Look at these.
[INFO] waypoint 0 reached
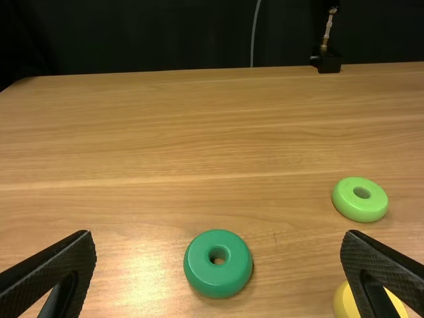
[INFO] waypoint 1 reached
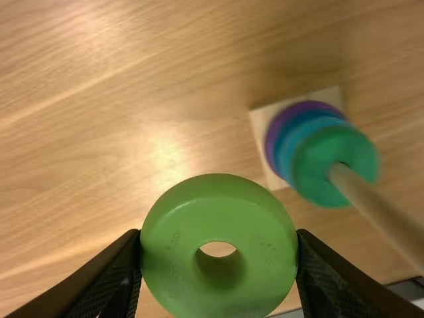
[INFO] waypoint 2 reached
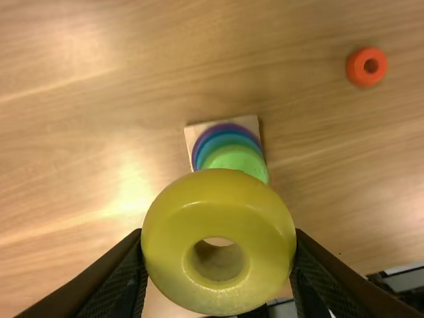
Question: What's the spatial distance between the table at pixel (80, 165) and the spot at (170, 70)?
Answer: 158 mm.

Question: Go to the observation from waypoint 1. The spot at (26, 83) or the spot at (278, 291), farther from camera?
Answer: The spot at (26, 83).

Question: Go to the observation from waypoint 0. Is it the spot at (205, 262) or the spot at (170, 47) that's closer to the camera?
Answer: The spot at (205, 262).

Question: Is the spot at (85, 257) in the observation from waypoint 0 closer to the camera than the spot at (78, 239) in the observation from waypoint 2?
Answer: Yep.

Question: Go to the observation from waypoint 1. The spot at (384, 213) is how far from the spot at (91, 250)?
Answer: 314 mm.

